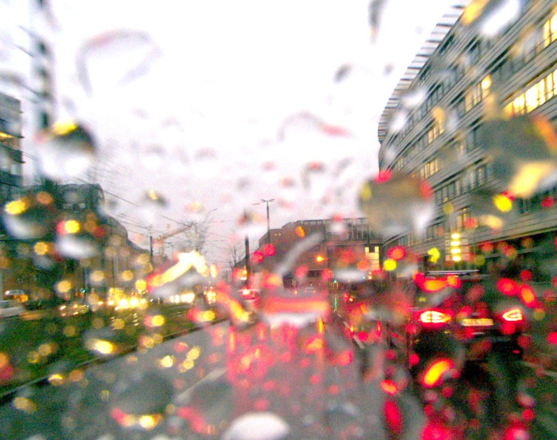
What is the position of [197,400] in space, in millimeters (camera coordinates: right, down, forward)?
(-1140, 2573, 6755)

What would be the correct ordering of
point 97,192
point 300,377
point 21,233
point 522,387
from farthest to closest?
point 21,233 > point 97,192 > point 300,377 > point 522,387

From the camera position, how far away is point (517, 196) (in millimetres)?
33845

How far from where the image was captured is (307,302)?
213ft

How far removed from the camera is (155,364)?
31.7 feet

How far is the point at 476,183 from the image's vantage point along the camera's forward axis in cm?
3545

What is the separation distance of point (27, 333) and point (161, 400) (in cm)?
1920

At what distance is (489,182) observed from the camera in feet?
115

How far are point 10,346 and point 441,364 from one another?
15.3 m

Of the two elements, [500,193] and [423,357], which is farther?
[500,193]

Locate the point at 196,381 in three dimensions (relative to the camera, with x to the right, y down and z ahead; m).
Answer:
(-1.33, 2.65, 7.78)

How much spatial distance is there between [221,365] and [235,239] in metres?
27.5

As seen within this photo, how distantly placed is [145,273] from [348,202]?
116ft

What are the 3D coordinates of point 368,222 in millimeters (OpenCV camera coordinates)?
(15205, 505, 78484)

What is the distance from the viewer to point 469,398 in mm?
6810

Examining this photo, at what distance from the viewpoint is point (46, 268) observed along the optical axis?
1050 cm

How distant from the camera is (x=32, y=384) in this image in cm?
762

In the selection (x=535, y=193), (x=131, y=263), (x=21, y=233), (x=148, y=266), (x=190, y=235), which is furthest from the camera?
(x=148, y=266)

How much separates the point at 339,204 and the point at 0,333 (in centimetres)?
6070

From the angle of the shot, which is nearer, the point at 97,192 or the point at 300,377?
the point at 300,377

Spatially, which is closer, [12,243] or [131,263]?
[12,243]

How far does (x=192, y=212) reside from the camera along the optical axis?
83.6 feet

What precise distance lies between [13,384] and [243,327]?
14.9 meters
